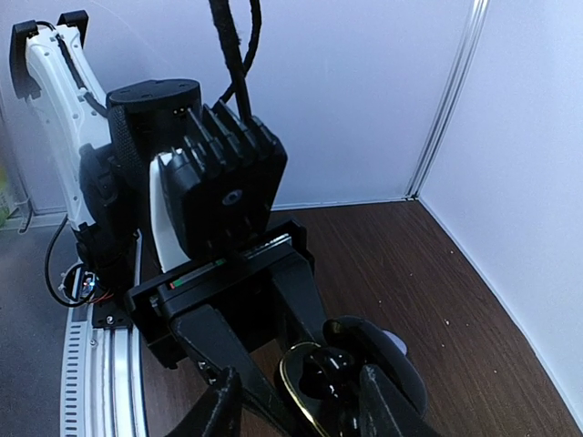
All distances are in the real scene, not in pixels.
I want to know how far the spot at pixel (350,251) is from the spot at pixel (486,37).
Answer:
0.611m
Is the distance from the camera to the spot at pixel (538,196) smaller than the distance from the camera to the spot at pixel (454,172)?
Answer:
yes
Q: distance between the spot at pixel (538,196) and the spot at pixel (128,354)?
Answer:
0.792m
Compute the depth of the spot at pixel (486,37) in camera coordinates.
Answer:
0.554m
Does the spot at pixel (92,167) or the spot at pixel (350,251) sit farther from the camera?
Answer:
the spot at pixel (350,251)
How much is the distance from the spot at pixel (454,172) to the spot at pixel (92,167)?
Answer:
0.780m
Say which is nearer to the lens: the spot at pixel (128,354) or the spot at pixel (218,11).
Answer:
the spot at pixel (218,11)
